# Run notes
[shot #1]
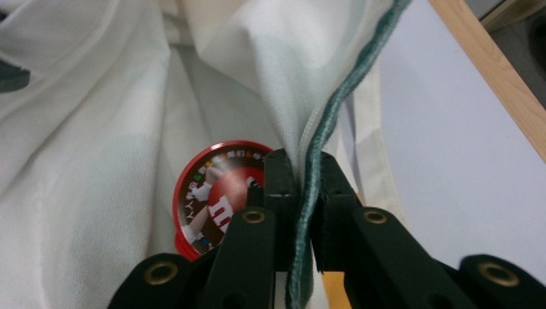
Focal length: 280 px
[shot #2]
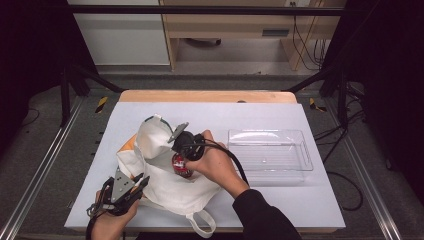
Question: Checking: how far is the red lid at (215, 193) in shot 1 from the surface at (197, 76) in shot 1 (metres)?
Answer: Roughly 0.122m

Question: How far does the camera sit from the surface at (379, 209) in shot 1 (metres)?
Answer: Roughly 0.076m

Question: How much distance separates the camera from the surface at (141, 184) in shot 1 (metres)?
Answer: Roughly 0.166m

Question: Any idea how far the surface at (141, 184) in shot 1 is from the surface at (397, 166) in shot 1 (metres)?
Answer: Roughly 0.205m

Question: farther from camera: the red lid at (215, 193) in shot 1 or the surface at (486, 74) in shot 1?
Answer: The surface at (486, 74) in shot 1

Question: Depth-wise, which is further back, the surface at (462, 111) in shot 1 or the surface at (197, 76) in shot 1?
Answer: The surface at (462, 111) in shot 1

